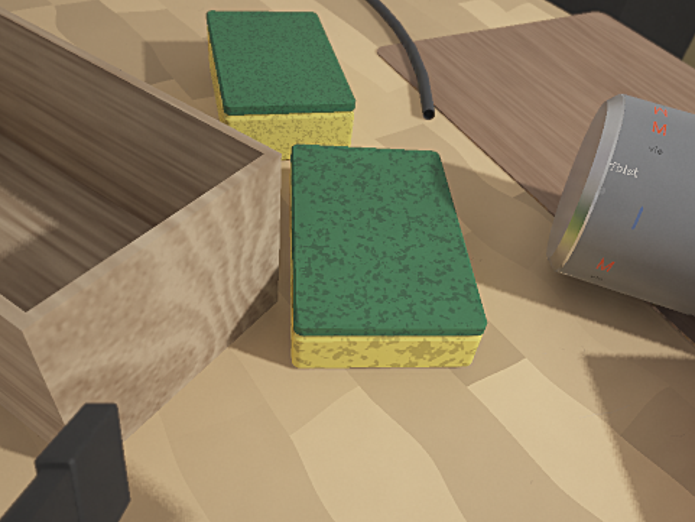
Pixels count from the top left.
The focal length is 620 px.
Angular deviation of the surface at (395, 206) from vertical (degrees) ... 90 degrees
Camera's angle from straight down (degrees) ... 45 degrees
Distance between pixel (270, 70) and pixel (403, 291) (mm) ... 142 mm
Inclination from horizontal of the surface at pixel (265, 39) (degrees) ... 0 degrees
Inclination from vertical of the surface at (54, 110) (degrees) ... 0 degrees
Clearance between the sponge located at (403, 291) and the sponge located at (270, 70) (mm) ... 20 mm
